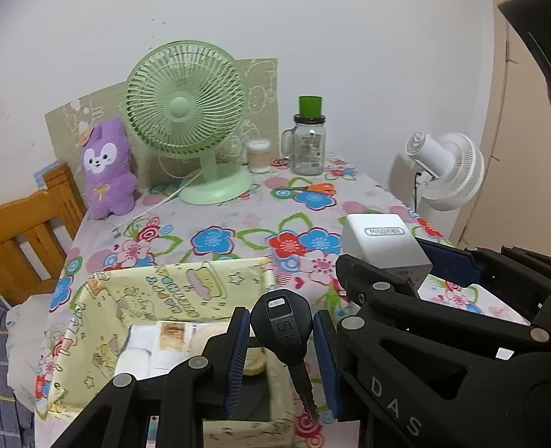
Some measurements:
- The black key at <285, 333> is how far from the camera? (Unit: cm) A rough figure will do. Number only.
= 11
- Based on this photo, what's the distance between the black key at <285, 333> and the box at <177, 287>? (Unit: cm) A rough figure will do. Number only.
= 16
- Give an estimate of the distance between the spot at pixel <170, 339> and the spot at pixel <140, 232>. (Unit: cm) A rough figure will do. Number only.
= 28
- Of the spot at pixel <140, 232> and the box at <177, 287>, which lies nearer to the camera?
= box at <177, 287>
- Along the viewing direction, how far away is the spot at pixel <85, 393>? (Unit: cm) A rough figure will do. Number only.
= 14
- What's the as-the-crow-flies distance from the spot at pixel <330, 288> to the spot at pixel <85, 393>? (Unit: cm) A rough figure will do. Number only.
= 31
